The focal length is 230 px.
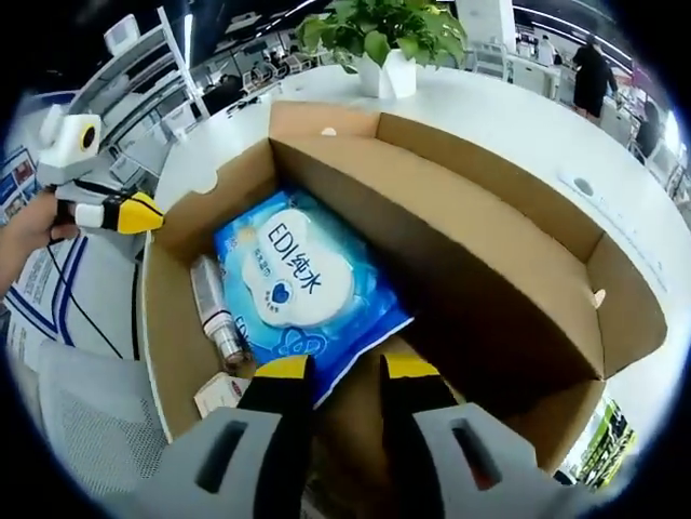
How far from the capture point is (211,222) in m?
0.200

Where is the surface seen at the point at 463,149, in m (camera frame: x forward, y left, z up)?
(0.193, -0.121, 0.109)

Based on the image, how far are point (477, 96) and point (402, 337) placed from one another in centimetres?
59.8

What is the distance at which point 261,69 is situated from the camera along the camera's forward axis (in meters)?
3.734

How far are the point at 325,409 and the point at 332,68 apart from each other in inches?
57.69

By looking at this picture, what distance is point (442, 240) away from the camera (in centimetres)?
8.9

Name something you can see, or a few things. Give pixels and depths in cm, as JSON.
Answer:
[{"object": "open box", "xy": [519, 271], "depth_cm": 7.3}, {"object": "blue pack", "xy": [296, 287], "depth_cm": 15.2}]

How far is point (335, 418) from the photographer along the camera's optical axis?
0.122m

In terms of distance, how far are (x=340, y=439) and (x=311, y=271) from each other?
117 millimetres

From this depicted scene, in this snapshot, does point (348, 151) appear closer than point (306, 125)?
Yes

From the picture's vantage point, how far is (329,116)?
8.77 inches

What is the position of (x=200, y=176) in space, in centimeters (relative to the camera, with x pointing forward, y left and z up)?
(42.0, 33.2, 18.0)

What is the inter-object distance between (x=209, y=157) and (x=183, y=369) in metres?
0.574

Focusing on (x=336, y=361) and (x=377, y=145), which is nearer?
(x=336, y=361)

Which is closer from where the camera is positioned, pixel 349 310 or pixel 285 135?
pixel 349 310

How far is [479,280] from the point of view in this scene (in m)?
0.080

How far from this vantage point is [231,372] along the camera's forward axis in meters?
0.145

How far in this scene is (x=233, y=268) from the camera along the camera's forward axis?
0.183m
